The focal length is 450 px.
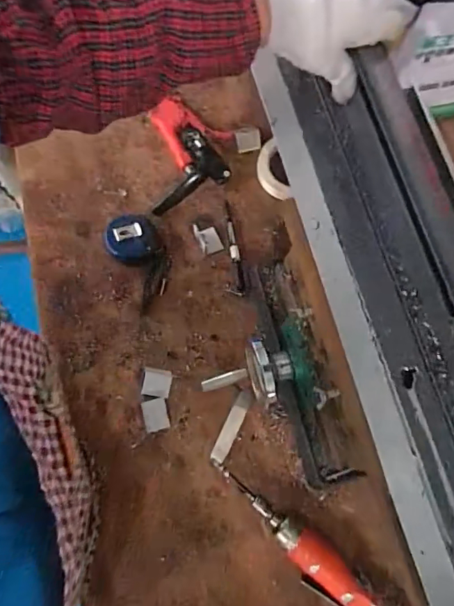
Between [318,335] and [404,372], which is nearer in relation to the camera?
[404,372]

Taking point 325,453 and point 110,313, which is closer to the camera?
point 325,453

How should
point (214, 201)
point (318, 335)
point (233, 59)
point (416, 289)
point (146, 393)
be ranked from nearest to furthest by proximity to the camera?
point (233, 59) → point (416, 289) → point (318, 335) → point (146, 393) → point (214, 201)

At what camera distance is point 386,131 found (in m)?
0.447

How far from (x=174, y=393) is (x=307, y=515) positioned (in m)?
0.230

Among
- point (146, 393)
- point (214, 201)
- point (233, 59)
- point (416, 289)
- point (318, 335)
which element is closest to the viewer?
point (233, 59)

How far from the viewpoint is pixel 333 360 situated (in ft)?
1.664

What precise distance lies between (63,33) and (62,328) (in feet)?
1.269

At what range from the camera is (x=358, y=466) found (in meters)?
0.498

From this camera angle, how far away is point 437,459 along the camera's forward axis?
40.5cm

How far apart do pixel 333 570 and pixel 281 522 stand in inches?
3.12

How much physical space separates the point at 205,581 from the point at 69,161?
1.990ft

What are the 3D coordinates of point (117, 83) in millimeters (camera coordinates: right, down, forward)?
(-85, -167, 358)

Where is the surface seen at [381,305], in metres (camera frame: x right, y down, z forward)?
(0.156, 0.005, 0.458)

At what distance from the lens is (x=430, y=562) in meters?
0.386

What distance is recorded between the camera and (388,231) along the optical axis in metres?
0.471

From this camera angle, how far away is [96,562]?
1.756ft

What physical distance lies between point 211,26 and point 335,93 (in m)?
0.175

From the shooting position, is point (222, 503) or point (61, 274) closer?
point (222, 503)

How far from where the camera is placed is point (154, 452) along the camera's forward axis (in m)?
0.574

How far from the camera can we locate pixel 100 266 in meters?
0.638

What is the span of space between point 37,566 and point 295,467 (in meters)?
0.371

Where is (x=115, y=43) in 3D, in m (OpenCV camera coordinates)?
(-0.080, -0.185, 0.335)
